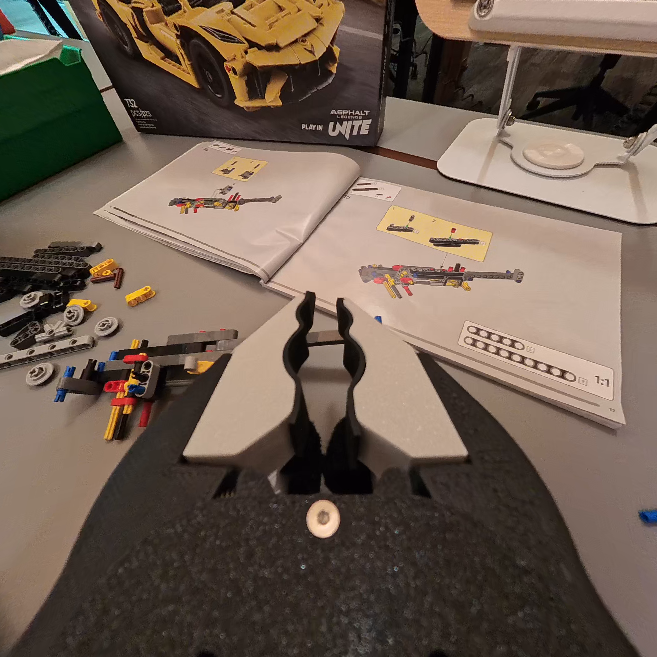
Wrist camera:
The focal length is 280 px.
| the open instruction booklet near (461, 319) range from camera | 8.5 inches |
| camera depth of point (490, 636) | 1.5 inches |
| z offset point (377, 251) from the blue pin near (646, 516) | 4.6 inches |
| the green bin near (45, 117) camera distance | 13.8 inches |
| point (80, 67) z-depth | 14.0 inches |
